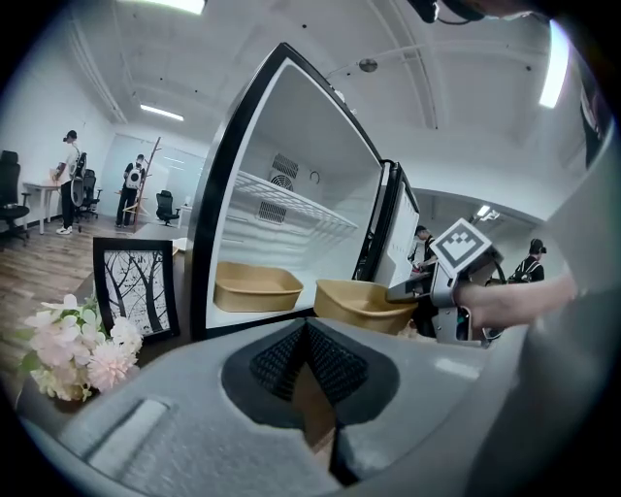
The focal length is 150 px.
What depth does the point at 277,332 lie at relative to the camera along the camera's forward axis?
0.084 meters

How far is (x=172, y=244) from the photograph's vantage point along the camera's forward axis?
173 millimetres

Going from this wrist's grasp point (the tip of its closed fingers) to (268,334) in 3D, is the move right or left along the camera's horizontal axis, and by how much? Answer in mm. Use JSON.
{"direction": "left", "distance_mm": 32}

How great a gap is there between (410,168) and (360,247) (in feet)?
9.026

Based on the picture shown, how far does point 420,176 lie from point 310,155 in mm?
2659

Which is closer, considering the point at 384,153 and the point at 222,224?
the point at 222,224

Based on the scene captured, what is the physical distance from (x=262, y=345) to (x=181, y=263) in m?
0.517

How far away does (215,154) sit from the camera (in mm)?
130

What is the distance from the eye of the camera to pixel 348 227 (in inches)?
17.73

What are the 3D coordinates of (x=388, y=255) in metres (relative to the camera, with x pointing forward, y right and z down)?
(0.408, 0.244, 0.028)

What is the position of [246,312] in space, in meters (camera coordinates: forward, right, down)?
(0.224, -0.102, 0.111)

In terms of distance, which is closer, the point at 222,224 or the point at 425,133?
the point at 222,224

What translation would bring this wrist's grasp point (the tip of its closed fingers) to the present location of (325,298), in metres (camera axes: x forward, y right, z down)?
(0.073, 0.015, 0.014)

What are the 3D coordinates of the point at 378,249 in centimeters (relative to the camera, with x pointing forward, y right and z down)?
(39.9, 20.6, 1.0)

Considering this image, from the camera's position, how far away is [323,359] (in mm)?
79

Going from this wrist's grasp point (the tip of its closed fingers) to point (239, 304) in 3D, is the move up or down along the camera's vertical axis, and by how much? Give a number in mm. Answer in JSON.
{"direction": "down", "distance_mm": 38}

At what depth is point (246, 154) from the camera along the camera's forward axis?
32.7cm

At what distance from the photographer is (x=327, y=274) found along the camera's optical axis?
1.598 feet

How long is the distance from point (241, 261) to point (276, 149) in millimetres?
342

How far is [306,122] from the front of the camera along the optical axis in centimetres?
27.4

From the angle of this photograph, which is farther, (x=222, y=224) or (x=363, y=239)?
(x=363, y=239)

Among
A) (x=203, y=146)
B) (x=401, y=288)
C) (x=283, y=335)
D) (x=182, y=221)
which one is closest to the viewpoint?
(x=283, y=335)

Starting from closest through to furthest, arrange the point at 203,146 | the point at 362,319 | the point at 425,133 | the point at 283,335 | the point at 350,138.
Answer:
the point at 283,335
the point at 362,319
the point at 350,138
the point at 425,133
the point at 203,146

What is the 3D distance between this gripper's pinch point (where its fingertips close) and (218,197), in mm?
156

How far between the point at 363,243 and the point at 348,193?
173 millimetres

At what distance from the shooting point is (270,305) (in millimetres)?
239

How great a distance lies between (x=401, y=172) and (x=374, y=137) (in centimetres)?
315.9
